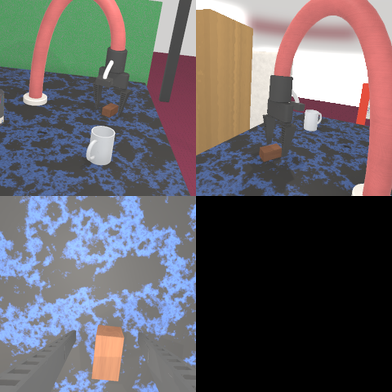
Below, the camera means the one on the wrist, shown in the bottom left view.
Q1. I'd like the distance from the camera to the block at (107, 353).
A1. Its depth is about 119mm.

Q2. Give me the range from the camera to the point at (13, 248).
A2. Maybe 147mm.

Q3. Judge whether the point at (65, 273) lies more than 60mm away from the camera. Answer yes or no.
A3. Yes

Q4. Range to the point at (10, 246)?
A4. Roughly 147mm from the viewpoint.

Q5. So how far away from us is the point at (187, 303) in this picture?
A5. Around 131mm.

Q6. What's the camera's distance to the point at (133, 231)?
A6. Roughly 128mm.

